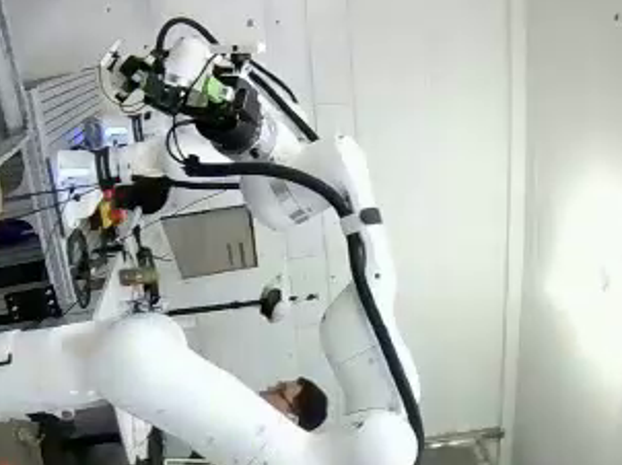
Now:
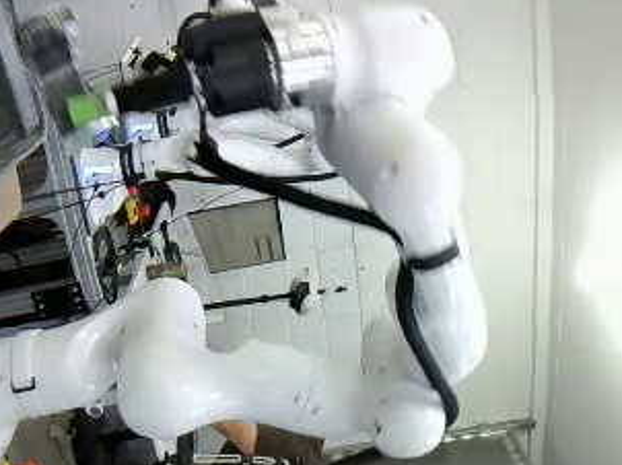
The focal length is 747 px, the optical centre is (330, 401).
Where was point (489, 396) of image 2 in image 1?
[458, 405]
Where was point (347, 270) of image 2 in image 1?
[318, 278]
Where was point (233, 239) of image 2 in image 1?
[206, 245]
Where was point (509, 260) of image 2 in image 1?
[480, 269]
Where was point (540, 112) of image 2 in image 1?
[514, 122]
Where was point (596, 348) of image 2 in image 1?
[566, 358]
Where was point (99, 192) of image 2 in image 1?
[75, 194]
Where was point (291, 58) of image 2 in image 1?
moved
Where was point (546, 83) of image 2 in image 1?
[520, 94]
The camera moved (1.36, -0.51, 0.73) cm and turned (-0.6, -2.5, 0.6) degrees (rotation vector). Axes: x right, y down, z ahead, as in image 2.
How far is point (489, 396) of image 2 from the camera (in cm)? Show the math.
Same point in image 1: (458, 405)
Lens distortion: small
With the camera's turn undone = (458, 405) rotated by (0.6, 2.5, -0.6) degrees = (492, 396)
Disparity in x = 492 − 489 = 3 px, too small to triangulate
Depth by eye ≈ 448.1 cm
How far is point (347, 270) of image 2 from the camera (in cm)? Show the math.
Same point in image 1: (318, 278)
Lens distortion: small
With the camera's turn undone = (318, 278) rotated by (0.6, 2.5, -0.6) degrees = (349, 270)
Disparity in x = 349 − 347 = 2 px, too small to triangulate
Depth by eye ≈ 407.2 cm
